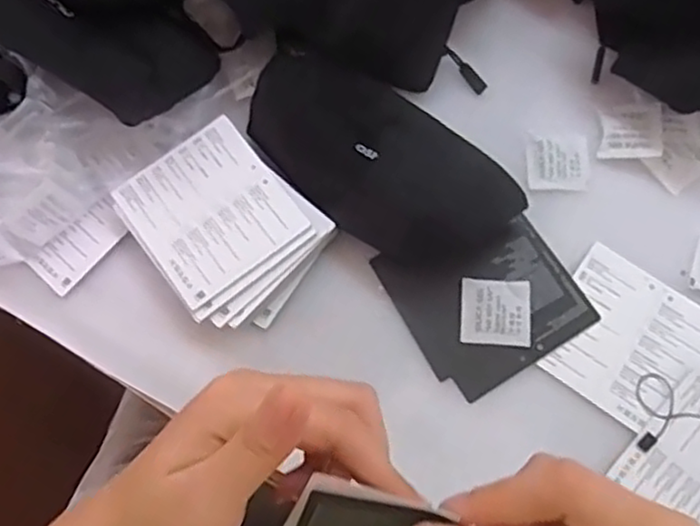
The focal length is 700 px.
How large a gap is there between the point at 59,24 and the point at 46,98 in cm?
5.2

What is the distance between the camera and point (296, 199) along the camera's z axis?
0.445 meters

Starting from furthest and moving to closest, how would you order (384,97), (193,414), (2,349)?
(2,349) → (384,97) → (193,414)

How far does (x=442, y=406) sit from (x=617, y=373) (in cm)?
10.9

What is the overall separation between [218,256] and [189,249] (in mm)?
19

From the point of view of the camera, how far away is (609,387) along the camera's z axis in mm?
422

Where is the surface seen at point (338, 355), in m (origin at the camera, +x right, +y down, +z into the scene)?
(-0.007, 0.057, 0.436)

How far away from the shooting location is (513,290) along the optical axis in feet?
1.422

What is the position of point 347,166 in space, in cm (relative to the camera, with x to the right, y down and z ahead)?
(-0.1, -6.3, 46.0)

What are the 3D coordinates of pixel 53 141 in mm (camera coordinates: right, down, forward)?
(-184, -75, 436)

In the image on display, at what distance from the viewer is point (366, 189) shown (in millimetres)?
457

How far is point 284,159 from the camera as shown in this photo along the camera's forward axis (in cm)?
46.4

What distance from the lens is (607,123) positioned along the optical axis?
18.26 inches

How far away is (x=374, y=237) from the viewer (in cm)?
45.4

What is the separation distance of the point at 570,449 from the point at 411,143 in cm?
21.2

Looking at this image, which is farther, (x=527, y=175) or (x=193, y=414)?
(x=527, y=175)

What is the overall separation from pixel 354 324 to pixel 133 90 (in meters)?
0.205

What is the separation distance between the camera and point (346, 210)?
1.497 feet

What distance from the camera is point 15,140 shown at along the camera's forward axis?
434 mm

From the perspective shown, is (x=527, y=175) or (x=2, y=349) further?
(x=2, y=349)

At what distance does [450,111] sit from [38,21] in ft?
0.877

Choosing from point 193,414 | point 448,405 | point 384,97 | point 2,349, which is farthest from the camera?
point 2,349

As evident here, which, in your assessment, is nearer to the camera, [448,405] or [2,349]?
[448,405]
